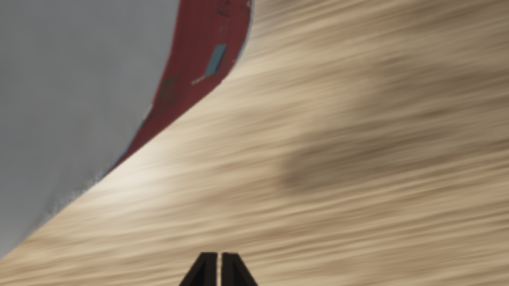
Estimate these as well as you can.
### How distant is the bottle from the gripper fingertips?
11.0 centimetres from the fingertips.

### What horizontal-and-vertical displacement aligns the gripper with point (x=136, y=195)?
Jog 3.5 centimetres left and 0.5 centimetres up.

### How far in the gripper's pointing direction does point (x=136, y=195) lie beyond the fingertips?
5.3 centimetres ahead.

